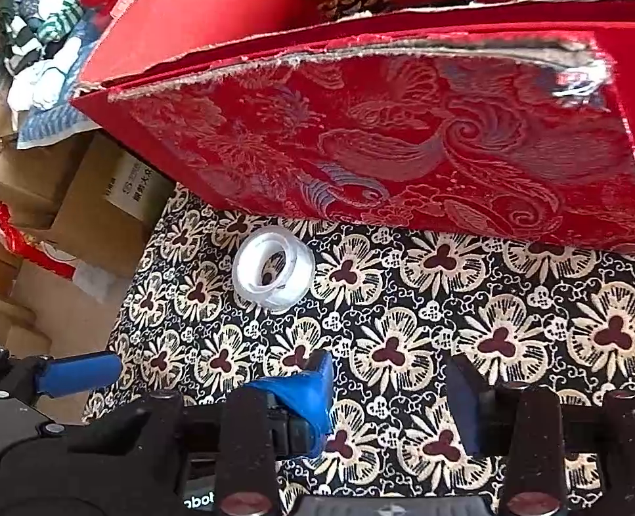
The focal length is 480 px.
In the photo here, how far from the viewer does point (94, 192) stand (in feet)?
3.776

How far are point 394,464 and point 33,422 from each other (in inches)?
5.79

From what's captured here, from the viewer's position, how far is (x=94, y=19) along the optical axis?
2.357 feet

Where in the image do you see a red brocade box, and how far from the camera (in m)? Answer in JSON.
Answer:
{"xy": [427, 142], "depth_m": 0.152}

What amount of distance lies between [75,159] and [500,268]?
1.185 m

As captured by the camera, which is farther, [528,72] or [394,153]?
[394,153]

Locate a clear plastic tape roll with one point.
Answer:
[272, 270]

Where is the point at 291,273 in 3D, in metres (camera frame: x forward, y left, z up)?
(0.243, 0.013, -0.008)

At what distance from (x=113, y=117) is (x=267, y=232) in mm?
101

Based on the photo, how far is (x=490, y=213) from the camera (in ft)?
0.612

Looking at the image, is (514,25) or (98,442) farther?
(514,25)

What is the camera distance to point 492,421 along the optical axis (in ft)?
0.274

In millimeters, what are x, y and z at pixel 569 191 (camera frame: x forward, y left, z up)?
(148, -84, 22)

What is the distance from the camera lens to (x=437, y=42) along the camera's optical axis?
0.105 m

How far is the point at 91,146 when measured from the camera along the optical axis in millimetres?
1121

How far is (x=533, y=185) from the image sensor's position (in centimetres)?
15.4

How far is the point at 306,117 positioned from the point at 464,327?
0.111 m

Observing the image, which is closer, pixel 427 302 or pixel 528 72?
pixel 528 72

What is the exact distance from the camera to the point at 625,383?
0.514 feet
